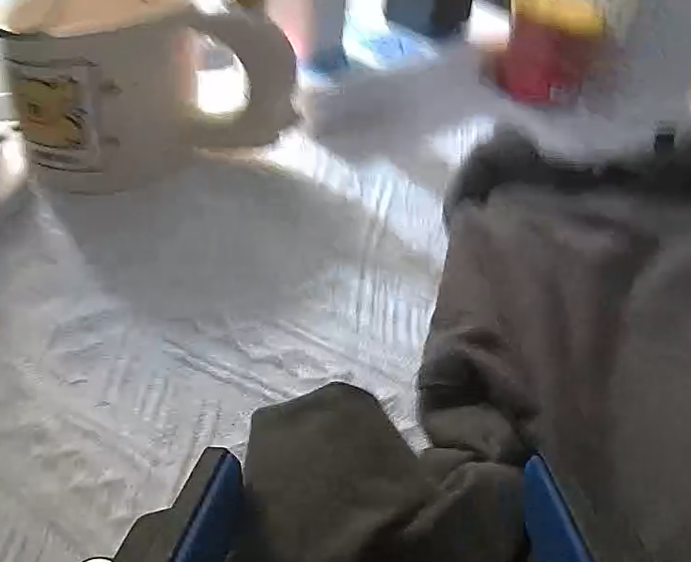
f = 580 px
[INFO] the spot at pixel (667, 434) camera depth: 17.3 cm
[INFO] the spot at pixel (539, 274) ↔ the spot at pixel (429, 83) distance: 15.7 cm
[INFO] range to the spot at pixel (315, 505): 11.7 cm
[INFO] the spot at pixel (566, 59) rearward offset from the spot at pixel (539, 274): 9.3 cm
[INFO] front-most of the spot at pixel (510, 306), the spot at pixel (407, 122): the spot at pixel (510, 306)
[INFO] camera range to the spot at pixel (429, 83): 31.6 cm
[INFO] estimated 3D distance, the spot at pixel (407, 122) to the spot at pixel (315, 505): 23.4 cm
